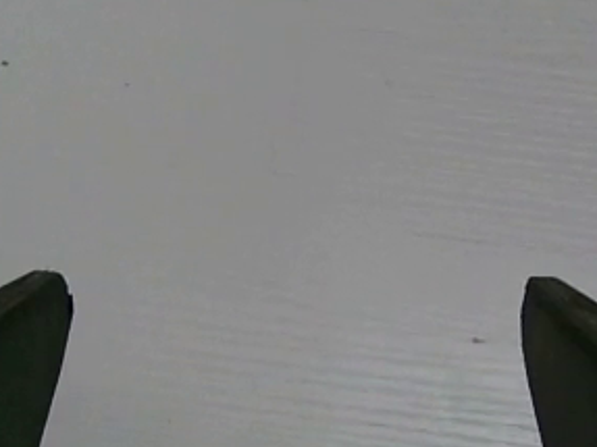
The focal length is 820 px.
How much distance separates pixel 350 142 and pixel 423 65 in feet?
0.121

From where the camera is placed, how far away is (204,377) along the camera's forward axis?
0.710 feet

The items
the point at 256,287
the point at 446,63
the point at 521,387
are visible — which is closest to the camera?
the point at 521,387

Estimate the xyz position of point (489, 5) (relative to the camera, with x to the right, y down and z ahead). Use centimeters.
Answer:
(6.3, -7.2, 26.6)

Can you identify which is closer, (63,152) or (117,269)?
(117,269)

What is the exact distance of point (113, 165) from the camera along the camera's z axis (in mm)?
253

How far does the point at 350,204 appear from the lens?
236 millimetres

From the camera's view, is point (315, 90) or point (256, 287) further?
point (315, 90)

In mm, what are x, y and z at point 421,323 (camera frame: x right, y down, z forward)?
(33, 26, 217)

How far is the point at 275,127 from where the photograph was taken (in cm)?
25.2

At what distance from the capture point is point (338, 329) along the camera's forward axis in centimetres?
21.9

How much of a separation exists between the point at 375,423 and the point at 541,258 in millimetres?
64

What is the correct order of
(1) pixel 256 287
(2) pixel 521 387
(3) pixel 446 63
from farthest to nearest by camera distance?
1. (3) pixel 446 63
2. (1) pixel 256 287
3. (2) pixel 521 387

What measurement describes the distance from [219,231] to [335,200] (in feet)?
0.114

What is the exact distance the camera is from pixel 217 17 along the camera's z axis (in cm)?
27.7

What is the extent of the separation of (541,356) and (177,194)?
0.448 feet

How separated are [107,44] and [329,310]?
0.410 ft

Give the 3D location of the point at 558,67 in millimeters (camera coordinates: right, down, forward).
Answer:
(81, -49, 251)

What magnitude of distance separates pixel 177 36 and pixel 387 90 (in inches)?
2.95

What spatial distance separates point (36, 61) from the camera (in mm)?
278

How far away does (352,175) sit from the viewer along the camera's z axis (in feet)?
0.791

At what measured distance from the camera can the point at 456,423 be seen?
203mm
